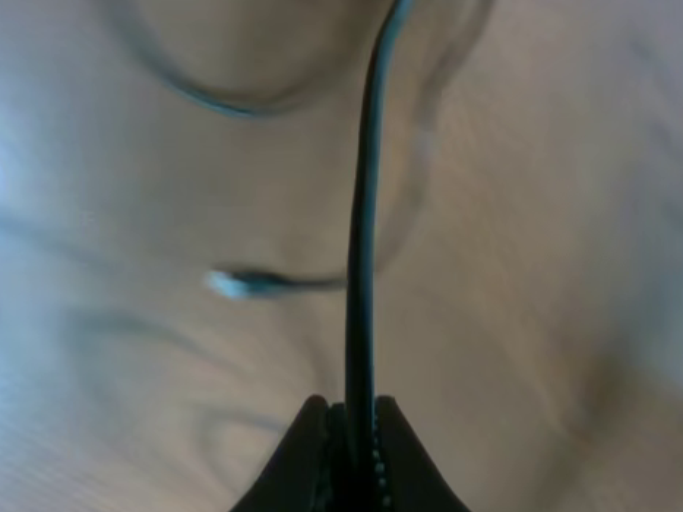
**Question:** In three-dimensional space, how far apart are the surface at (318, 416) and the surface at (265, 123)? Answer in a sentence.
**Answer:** The surface at (318, 416) and the surface at (265, 123) are 9.3 in apart.

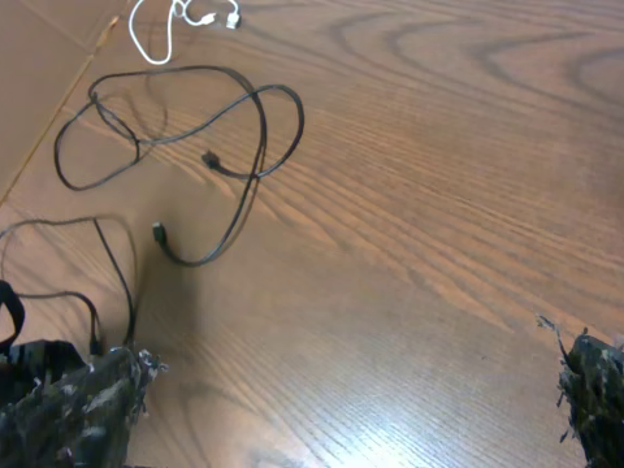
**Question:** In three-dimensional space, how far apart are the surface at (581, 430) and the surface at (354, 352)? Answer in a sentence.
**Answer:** The surface at (581, 430) and the surface at (354, 352) are 12.4 in apart.

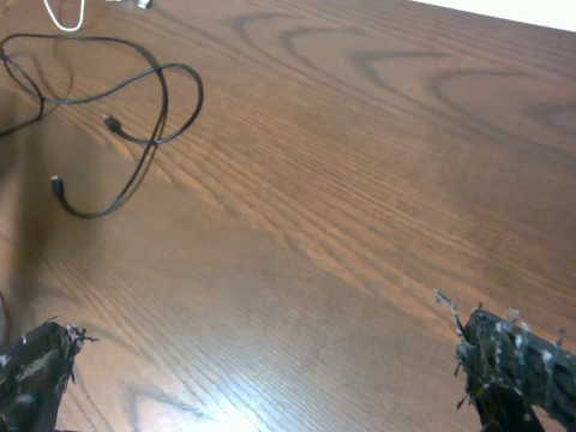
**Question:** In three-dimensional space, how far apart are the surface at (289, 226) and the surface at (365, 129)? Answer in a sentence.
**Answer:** The surface at (289, 226) and the surface at (365, 129) are 5.5 in apart.

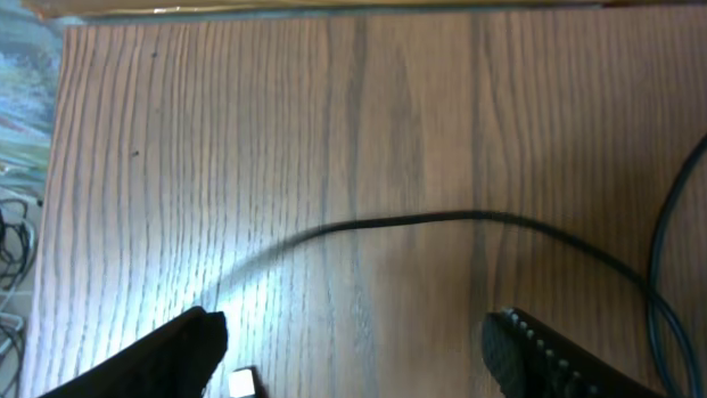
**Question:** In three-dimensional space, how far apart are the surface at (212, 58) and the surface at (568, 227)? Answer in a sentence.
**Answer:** The surface at (212, 58) and the surface at (568, 227) are 9.2 in apart.

